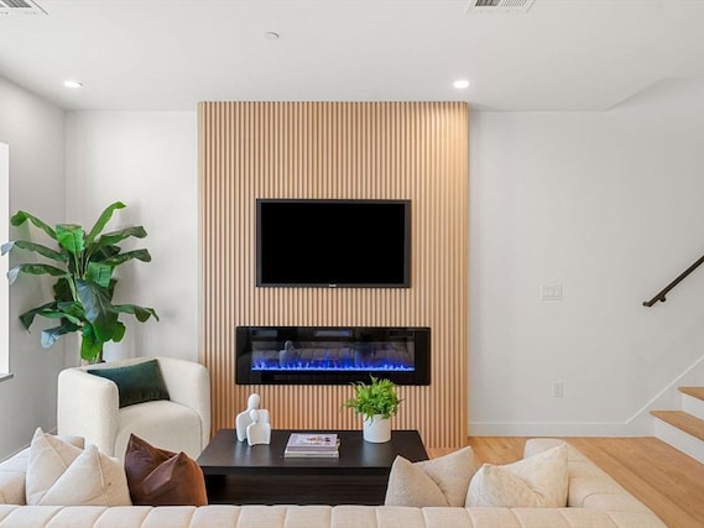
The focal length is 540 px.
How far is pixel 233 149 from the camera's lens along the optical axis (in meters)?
4.08

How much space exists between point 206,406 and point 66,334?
124 cm

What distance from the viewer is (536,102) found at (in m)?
4.09

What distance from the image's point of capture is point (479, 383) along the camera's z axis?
171 inches

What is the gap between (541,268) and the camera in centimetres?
434

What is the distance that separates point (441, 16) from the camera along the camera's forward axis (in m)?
2.69

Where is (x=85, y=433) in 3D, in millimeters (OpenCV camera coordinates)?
(-1626, 1036, 3247)

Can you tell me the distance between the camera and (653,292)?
4.35 meters

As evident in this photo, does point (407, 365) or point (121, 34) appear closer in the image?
point (121, 34)

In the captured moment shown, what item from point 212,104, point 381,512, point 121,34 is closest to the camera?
point 381,512

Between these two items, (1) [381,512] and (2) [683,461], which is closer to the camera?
(1) [381,512]

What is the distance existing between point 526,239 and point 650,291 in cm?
107

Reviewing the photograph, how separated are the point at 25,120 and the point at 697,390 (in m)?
5.44

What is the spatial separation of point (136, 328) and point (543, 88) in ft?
11.7

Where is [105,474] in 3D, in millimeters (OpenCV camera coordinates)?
(-691, 590, 1491)

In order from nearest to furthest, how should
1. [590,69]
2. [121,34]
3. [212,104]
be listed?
[121,34], [590,69], [212,104]

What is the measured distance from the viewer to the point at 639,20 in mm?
2747

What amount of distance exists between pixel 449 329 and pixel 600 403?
4.59ft

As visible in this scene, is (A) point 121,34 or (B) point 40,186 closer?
(A) point 121,34

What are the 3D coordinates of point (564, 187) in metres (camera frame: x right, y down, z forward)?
(1.70, -0.61, 4.34)

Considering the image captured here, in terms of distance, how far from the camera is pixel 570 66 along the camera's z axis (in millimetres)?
3378

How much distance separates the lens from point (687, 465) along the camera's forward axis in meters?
3.74

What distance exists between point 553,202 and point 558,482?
10.4 ft
